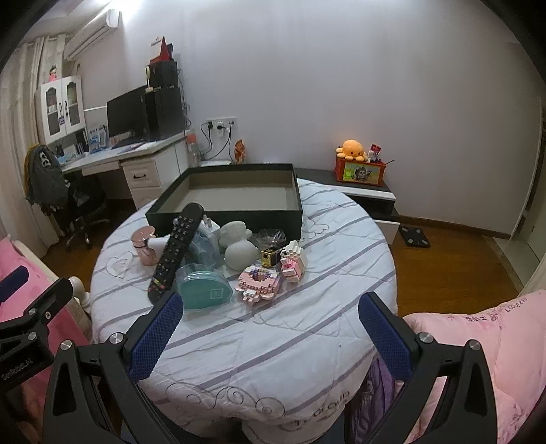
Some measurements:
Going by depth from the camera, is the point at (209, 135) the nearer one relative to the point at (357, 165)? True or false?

false

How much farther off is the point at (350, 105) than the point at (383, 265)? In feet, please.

roughly 2.9 feet

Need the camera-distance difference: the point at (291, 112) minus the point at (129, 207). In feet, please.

roughly -2.1 feet

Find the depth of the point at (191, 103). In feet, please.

roughly 4.3 feet

